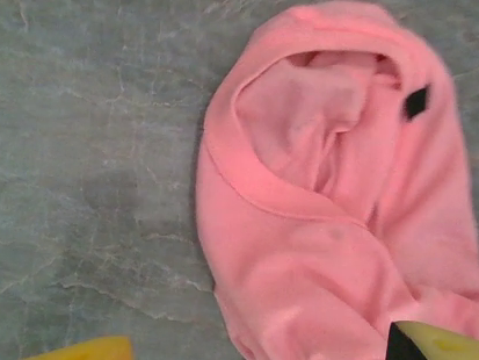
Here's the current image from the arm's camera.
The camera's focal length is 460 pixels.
**Please report the distance between the lens and the little black tag seen at (417, 102). Answer in m. A rough figure will do. Number only.**
0.27

**Camera-to-point (211, 347) range? Answer in m. A rough figure will do. Number only.**
0.26

**What's the length of the vector from the little black tag seen at (417, 102) to point (132, 199)? Answer in m. A rough figure will do. Number only.**
0.18

**Give me the depth of point (195, 40). Answer in m. A rough figure will do. Number only.**
0.26

